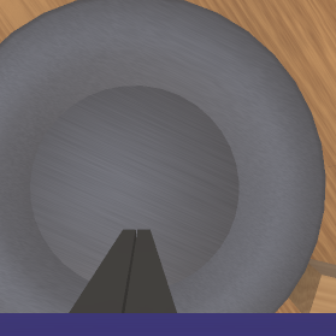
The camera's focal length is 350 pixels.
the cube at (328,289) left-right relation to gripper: right
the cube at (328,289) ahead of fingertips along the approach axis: 6.0 cm
